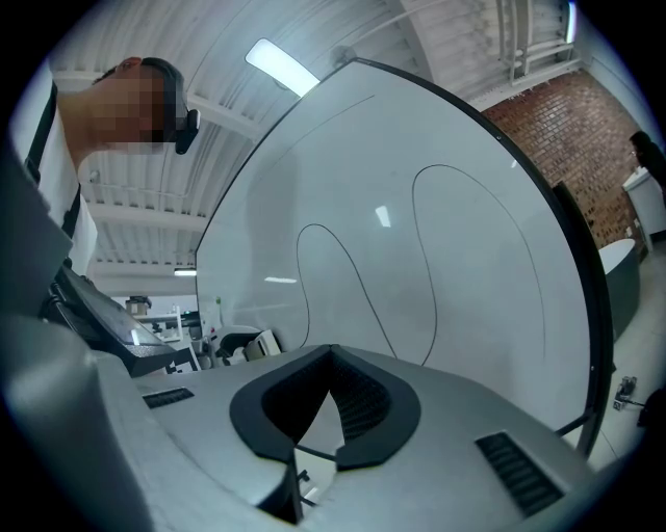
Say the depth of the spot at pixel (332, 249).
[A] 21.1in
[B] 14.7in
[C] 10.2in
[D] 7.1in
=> [C] 10.2in
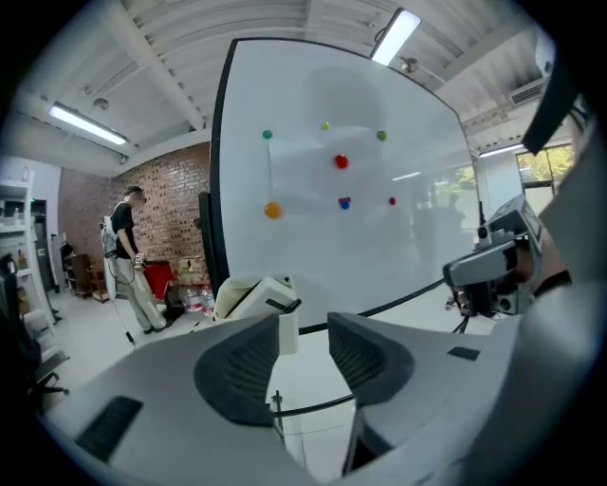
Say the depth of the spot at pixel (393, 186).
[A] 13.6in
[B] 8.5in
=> [A] 13.6in
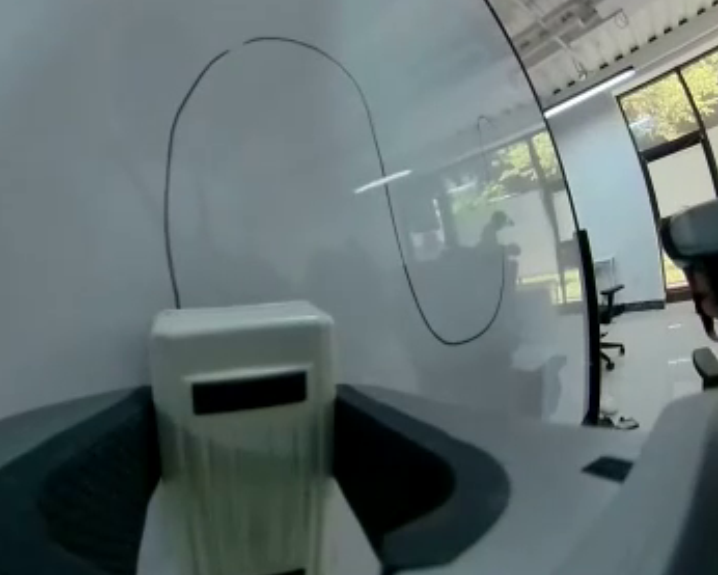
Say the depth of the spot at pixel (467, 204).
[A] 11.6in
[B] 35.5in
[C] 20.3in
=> [A] 11.6in
